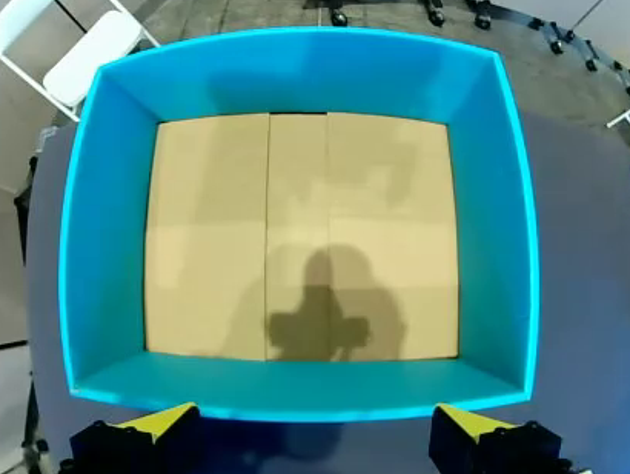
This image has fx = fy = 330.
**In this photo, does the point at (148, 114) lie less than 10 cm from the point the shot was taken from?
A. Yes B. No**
B. No

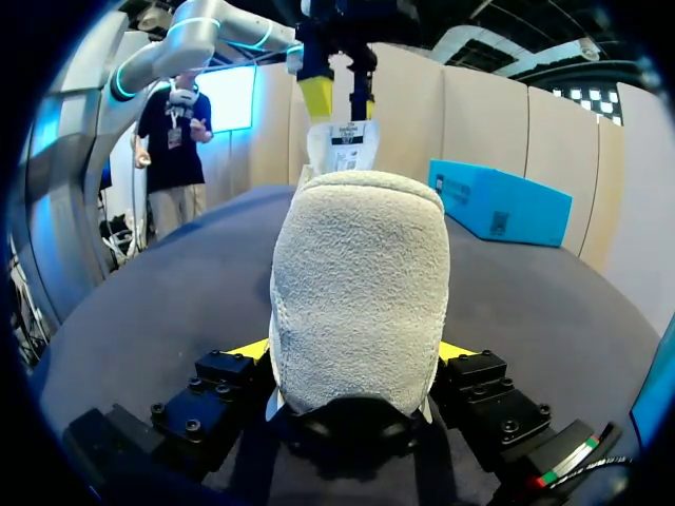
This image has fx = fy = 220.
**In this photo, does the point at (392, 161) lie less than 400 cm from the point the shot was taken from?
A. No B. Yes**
B. Yes

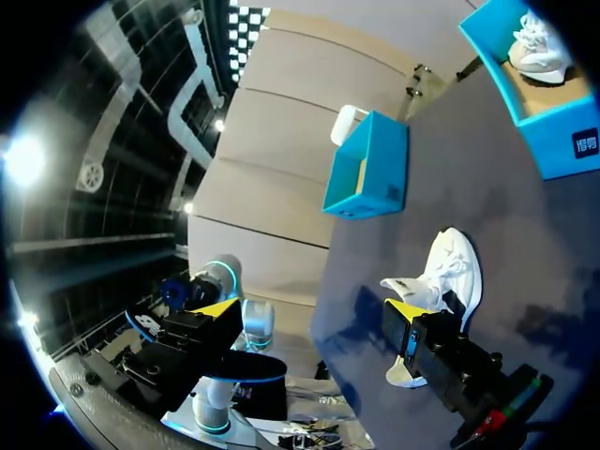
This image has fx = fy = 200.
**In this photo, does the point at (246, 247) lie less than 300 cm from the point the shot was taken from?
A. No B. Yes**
B. Yes

